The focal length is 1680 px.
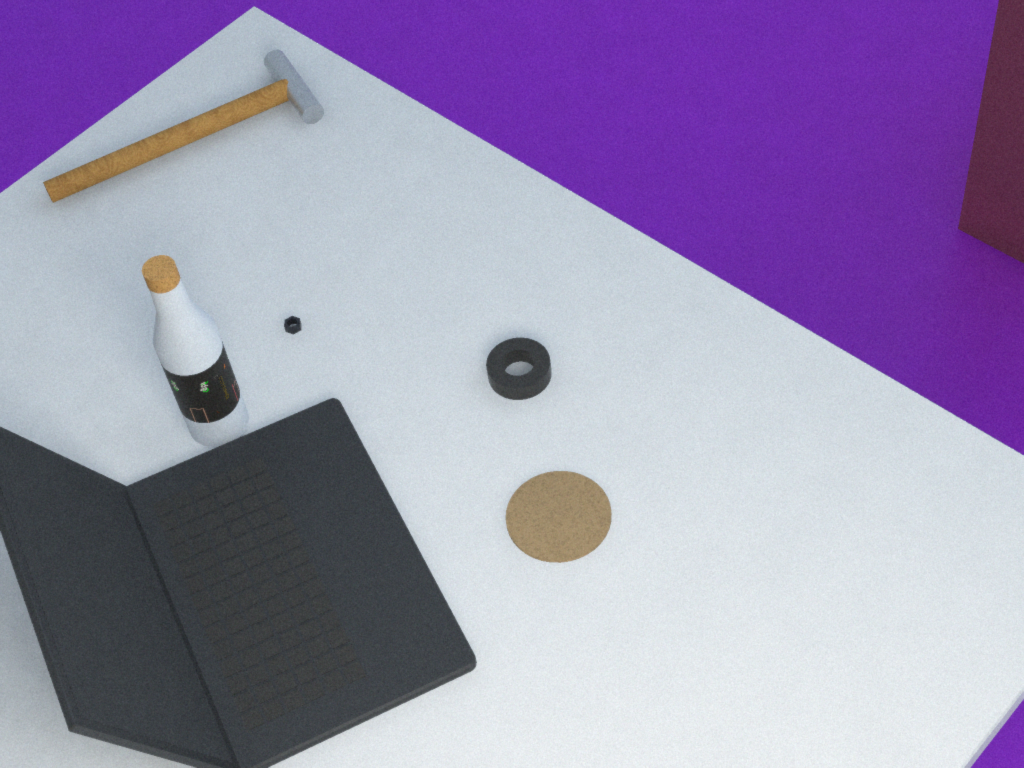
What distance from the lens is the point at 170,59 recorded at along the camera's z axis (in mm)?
3260

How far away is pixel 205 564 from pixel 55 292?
1.339 feet

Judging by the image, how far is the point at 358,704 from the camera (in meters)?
1.44

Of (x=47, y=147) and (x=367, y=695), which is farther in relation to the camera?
(x=47, y=147)

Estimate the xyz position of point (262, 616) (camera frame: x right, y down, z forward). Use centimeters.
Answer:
(-22.3, 20.8, 150.0)

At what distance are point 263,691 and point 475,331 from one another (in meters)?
0.44

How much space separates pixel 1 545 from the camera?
1.59 metres

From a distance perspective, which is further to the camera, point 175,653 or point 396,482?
point 396,482

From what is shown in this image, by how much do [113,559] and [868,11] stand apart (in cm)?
215.0

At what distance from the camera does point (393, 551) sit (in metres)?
1.53

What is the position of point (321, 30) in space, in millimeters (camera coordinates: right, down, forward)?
(-371, -689, 3271)

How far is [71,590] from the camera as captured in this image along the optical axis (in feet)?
4.52

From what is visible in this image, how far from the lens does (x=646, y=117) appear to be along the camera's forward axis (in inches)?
119.91

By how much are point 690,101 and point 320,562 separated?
174.7 cm

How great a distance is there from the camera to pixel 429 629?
147.7 centimetres

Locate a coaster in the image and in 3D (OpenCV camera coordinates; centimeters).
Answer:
(558, 516), at (4.3, 12.2, 154.6)

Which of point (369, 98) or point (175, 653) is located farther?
point (369, 98)

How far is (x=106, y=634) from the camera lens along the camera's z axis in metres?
1.38
